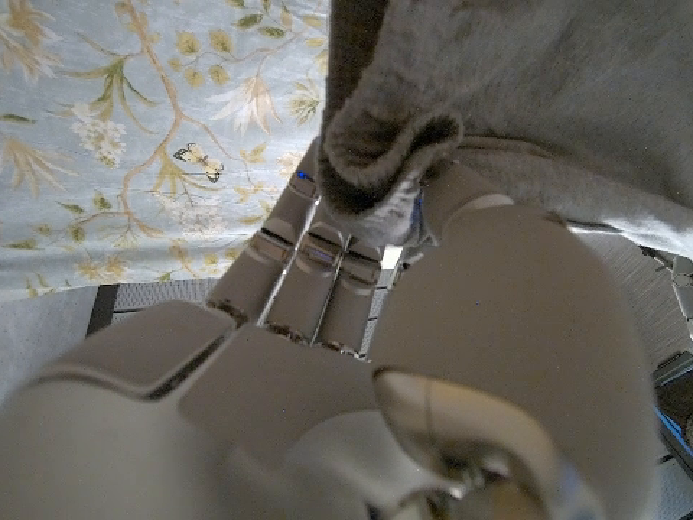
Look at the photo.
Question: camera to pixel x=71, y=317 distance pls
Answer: 1286 millimeters

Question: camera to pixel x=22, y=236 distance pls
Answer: 639 millimeters

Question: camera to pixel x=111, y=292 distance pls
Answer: 1535 millimeters

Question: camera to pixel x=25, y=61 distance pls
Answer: 484 millimeters

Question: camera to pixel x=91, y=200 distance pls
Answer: 629 millimeters

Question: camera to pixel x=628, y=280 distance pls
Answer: 1768 millimeters

